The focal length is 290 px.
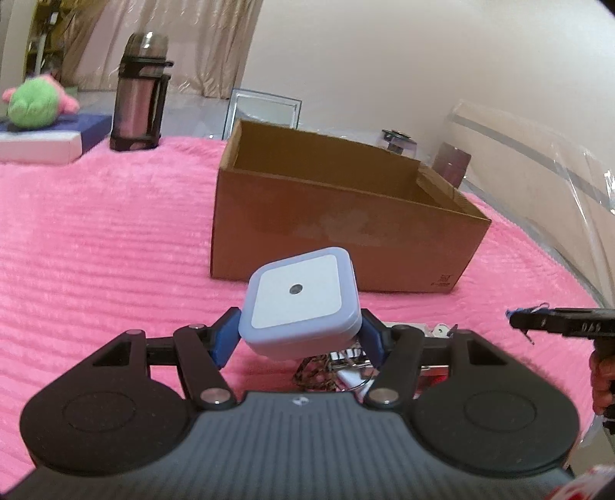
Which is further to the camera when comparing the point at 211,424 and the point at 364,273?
the point at 364,273

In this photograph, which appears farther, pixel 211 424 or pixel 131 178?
pixel 131 178

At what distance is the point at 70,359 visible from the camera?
0.16 m

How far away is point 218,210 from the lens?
0.26 metres

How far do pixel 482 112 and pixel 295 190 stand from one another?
1645 millimetres

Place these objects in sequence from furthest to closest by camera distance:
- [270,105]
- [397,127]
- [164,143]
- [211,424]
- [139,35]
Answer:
[397,127] → [270,105] → [164,143] → [139,35] → [211,424]

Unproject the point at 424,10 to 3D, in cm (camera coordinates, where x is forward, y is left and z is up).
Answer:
(110.0, -70.1, 131.1)

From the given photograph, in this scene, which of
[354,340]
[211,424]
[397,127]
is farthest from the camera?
[397,127]

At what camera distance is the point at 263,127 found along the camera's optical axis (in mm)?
411

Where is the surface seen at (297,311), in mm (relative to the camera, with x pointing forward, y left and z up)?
(134, 1, -32)

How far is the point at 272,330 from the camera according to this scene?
0.421 feet

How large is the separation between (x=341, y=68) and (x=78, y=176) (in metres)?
1.28

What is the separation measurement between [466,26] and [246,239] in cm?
195.3

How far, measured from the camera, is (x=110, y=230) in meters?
0.32

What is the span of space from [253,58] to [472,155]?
1267 mm

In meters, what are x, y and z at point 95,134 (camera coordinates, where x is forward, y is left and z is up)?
(0.536, 0.506, 0.268)

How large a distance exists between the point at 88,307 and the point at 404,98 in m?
1.68

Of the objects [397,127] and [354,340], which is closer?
[354,340]

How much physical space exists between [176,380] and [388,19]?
5.510ft

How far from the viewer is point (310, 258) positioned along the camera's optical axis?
0.543ft

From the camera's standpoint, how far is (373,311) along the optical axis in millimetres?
318

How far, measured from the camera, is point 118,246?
29.7 cm

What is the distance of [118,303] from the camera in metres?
0.23
